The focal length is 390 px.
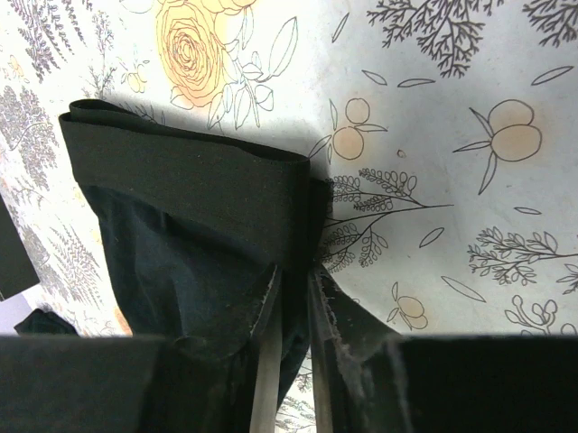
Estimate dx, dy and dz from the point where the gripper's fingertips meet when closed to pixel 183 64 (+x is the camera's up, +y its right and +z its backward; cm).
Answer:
(8.1, -4.5, -1.0)

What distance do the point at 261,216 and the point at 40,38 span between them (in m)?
0.19

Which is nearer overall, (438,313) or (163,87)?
(438,313)

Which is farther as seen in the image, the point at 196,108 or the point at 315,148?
the point at 196,108

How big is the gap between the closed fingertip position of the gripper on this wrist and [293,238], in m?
0.01

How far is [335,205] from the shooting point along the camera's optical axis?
13.8 centimetres

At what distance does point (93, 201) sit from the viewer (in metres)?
0.24

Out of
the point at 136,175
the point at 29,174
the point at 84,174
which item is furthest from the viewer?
the point at 29,174

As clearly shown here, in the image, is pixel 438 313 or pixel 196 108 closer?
pixel 438 313

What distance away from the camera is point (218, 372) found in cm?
4.6

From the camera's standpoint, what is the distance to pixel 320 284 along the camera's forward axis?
11.7 cm

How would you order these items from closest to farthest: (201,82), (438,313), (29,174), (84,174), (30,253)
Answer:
(438,313), (201,82), (84,174), (29,174), (30,253)

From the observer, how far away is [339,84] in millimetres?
117

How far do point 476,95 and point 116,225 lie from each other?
0.20 metres

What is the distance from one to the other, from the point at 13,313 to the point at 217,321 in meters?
0.80

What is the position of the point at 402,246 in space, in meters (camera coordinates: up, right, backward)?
(-0.010, 0.037, -0.126)

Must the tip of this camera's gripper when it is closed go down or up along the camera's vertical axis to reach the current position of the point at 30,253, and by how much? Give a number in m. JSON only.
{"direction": "down", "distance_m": 0.028}

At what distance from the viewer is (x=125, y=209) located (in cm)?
22.4

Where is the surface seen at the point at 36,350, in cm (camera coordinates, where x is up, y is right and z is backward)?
(-1.2, -2.2, -3.5)

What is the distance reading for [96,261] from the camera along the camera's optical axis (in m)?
0.34

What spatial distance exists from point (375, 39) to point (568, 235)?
7.0 cm

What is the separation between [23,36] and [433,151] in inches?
10.38

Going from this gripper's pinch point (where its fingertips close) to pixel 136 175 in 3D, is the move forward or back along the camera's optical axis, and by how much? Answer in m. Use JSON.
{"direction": "forward", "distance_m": 0.045}

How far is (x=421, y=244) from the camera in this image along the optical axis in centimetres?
12.1

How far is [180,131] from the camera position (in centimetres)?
17.5

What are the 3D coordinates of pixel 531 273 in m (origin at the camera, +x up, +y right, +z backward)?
(-0.015, 0.065, -0.102)

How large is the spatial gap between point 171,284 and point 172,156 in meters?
0.07
